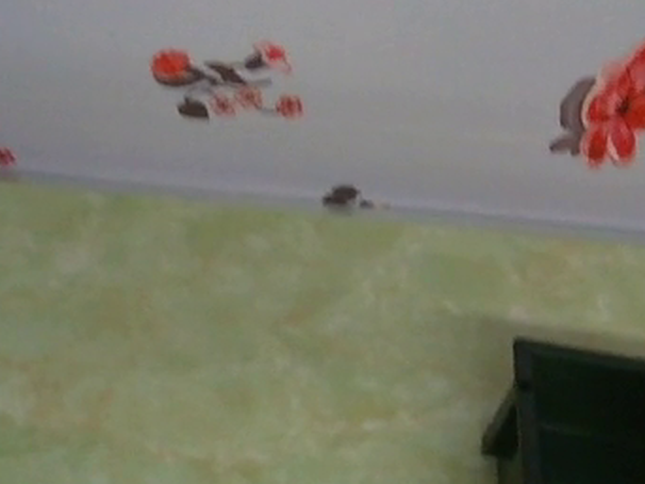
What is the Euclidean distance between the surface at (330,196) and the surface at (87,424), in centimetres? 27.7 centimeters or so.
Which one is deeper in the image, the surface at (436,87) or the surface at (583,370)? Farther: the surface at (436,87)
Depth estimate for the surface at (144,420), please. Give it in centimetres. It's 46.6 centimeters away.
